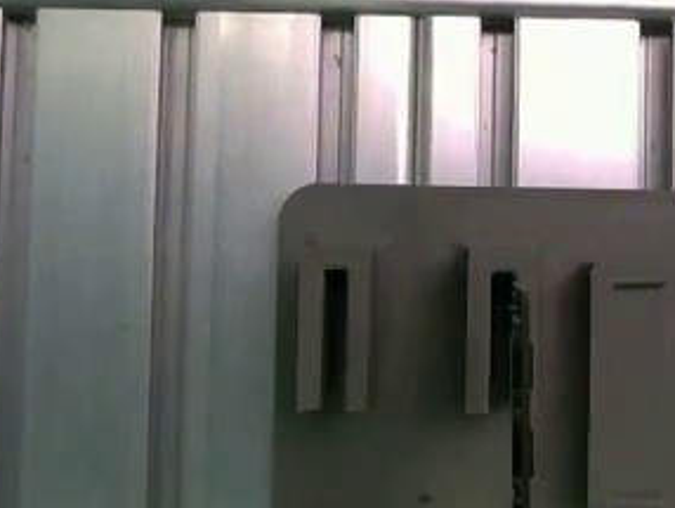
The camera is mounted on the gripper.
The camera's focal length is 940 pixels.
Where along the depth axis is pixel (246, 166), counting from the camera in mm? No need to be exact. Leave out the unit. 229
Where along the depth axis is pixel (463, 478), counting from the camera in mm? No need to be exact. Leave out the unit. 222
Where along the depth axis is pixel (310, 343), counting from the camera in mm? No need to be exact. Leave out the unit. 205
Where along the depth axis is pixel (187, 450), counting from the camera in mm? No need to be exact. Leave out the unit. 233
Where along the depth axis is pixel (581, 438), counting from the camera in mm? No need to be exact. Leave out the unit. 218
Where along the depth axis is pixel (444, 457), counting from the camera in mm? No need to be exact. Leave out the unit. 222
